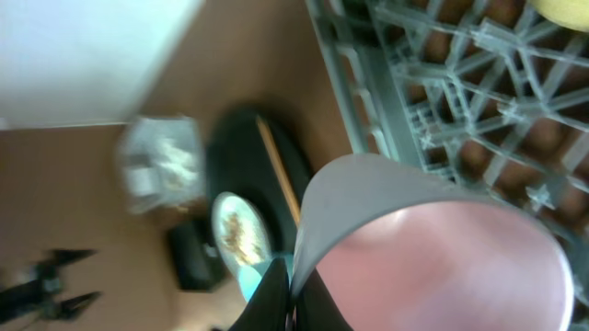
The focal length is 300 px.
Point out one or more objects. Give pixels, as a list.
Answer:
- cup [450,267]

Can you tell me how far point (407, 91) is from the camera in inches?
11.90

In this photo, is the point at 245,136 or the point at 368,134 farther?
the point at 245,136

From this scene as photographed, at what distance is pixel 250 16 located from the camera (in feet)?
1.619

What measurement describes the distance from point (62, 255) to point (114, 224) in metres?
0.480

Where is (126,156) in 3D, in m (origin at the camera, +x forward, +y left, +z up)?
(0.878, 0.488, 0.023)

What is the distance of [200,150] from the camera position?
70.4 centimetres

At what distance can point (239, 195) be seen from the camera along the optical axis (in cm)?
59.9

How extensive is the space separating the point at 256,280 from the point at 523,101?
390 millimetres

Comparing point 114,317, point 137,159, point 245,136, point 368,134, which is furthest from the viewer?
point 114,317

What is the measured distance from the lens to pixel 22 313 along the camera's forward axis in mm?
515

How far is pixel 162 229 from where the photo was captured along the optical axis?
3.371 ft

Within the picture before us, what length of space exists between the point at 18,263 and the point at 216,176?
0.683m

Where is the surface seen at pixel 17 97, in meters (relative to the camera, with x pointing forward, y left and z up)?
(0.754, 0.698, 0.170)

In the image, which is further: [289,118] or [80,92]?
[80,92]

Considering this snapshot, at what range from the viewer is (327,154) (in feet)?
1.365

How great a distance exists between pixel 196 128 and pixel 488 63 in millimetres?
604

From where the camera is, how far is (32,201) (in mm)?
885
